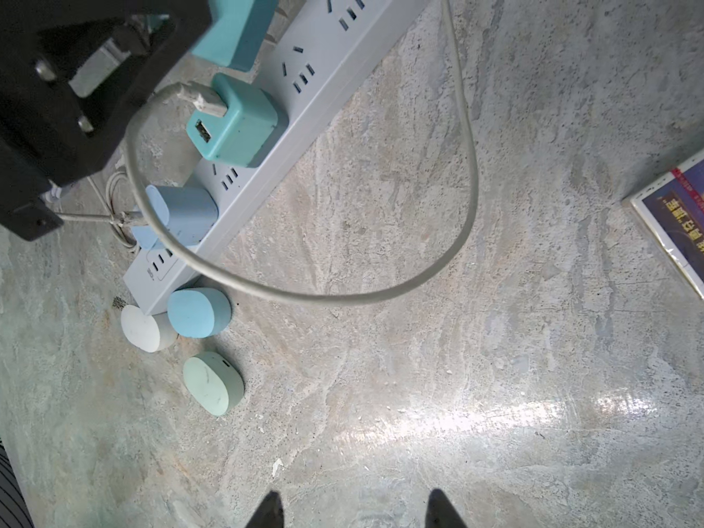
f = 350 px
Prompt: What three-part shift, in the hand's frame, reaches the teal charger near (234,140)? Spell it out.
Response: left seven centimetres, up eight centimetres and forward seventeen centimetres

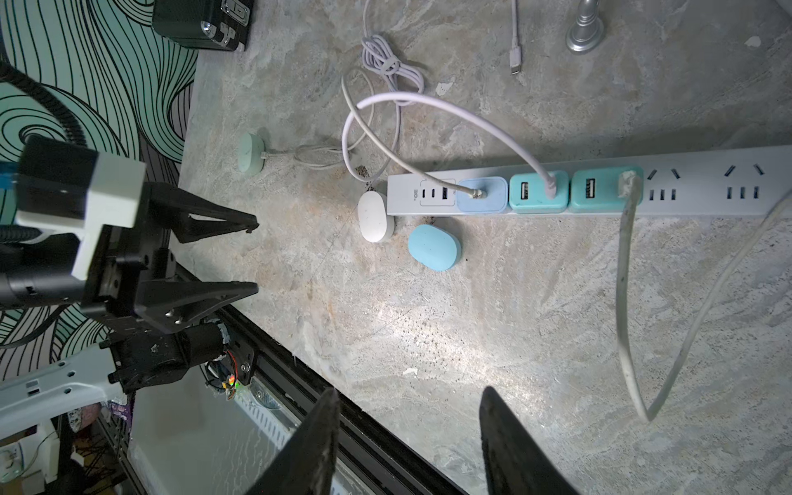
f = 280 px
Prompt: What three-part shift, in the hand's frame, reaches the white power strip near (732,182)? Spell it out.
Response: right twenty-three centimetres, up four centimetres and forward thirteen centimetres

